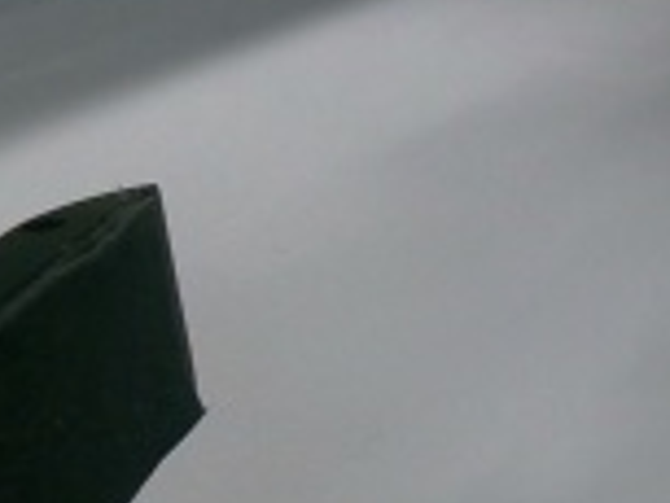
i need the depth for the spot at pixel (x=580, y=155)
(Unit: mm) A rough figure will do. Roughly 201 millimetres.
Report the depth value at the spot at pixel (x=229, y=177). (Unit: mm) A rough figure will do. Roughly 197 millimetres.
So how far away from us is the spot at pixel (x=168, y=115) in this picture? (Unit: mm) A rough figure will do. Roughly 209 millimetres.
